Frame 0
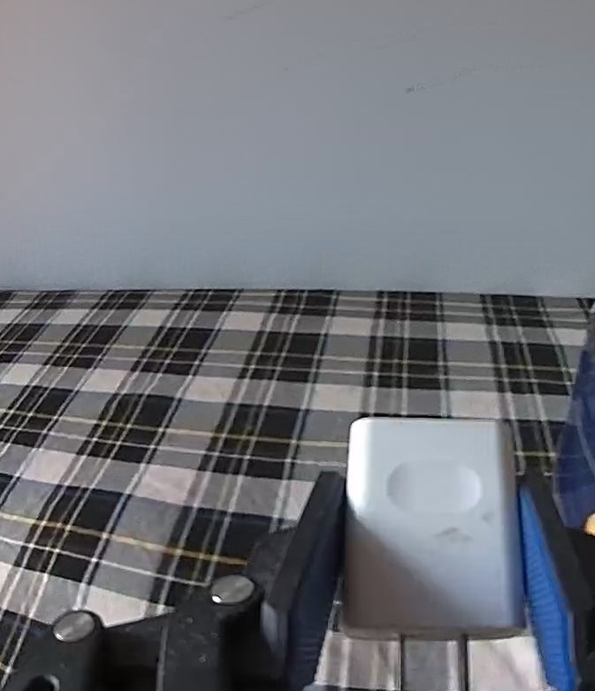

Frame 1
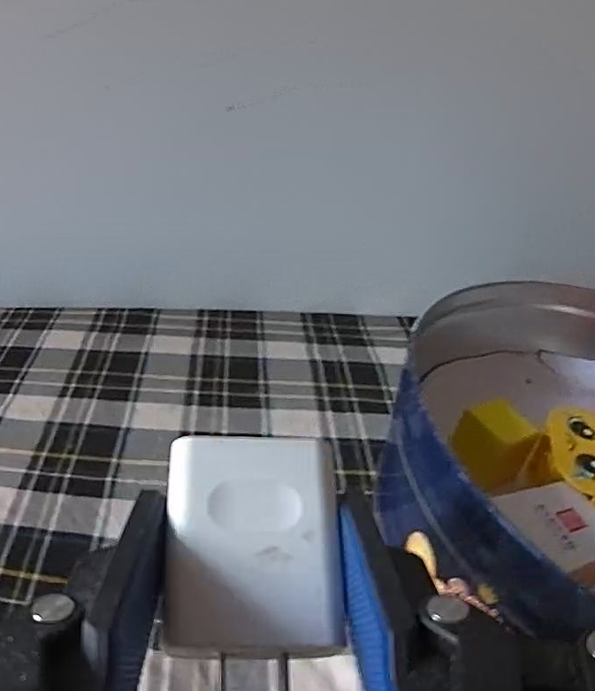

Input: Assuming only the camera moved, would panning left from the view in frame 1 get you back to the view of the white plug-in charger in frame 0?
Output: Yes.
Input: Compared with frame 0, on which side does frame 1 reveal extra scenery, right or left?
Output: Right.
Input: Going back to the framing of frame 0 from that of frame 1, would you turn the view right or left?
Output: Left.
